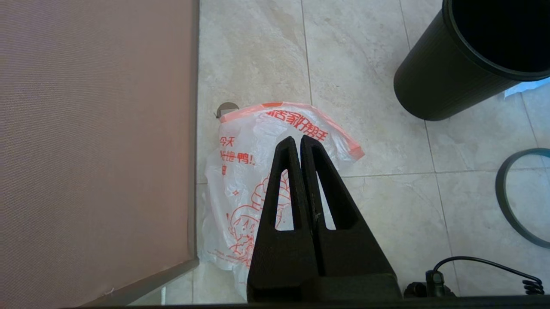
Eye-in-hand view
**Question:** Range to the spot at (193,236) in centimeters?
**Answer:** roughly 57.0 centimeters

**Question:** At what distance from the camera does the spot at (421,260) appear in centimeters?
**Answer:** roughly 66.1 centimeters

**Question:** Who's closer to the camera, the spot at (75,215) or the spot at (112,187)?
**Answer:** the spot at (75,215)

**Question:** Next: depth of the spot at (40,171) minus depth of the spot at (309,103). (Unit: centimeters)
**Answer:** roughly -50.5 centimeters

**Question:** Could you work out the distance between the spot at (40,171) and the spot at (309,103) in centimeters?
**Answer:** roughly 60.9 centimeters

